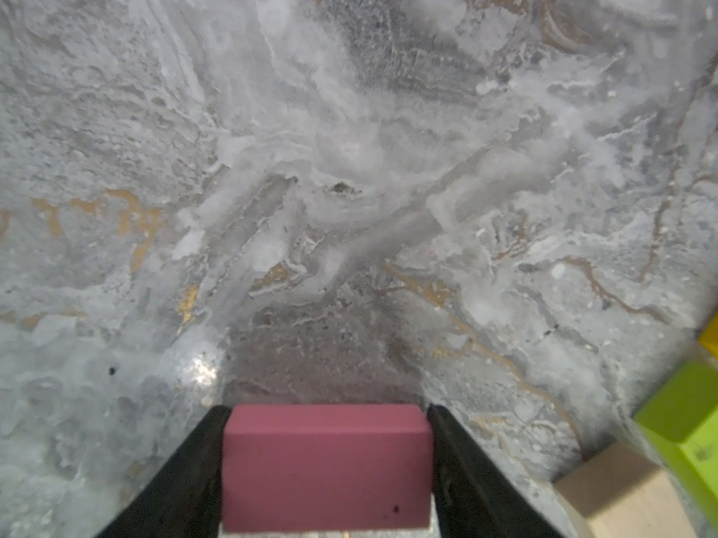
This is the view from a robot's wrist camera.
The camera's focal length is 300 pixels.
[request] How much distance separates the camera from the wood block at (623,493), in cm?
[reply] 10.4
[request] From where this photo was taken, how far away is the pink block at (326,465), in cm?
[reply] 8.2
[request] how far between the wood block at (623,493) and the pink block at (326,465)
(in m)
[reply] 0.094
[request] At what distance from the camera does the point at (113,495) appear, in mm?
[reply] 90
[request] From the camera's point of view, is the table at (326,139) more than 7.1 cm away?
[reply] yes
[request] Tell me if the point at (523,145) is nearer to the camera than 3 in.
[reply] no
